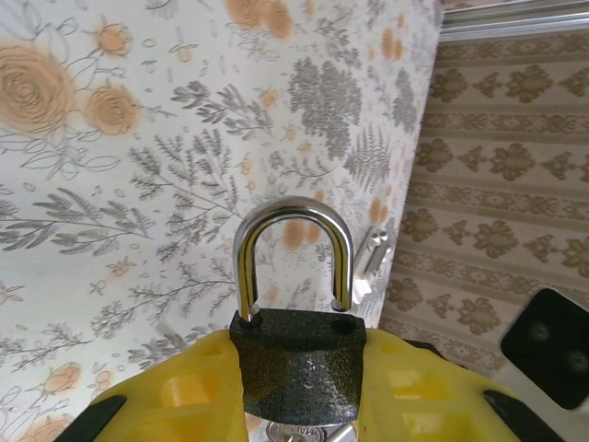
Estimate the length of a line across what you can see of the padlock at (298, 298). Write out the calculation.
Real size ≈ 5.3 cm
Opposite edges: (298, 197), (298, 424)
Size in the image = 424 - 197 = 227 px
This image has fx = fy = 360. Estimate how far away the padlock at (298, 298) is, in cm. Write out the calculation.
Depth = focal length * real size / size in the image = 360 * 5.3 / 227 = 8.4 cm
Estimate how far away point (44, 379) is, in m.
0.203
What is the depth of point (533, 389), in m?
0.167
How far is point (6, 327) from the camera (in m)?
0.184
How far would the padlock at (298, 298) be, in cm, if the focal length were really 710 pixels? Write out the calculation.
Depth = focal length * real size / size in the image = 710 * 5.3 / 227 = 16.6 cm
